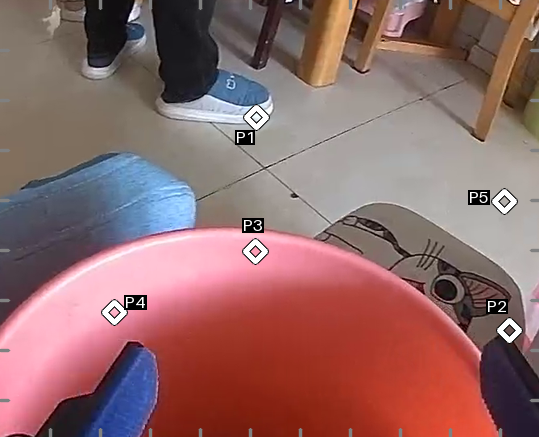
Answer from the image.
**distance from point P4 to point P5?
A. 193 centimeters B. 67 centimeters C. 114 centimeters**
C

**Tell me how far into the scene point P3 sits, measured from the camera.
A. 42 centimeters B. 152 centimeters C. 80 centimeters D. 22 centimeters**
D

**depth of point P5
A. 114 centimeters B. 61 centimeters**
A

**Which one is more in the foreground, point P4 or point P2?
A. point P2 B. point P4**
B

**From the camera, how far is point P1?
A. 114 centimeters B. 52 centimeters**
A

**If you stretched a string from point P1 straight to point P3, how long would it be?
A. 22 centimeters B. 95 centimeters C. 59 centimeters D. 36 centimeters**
B

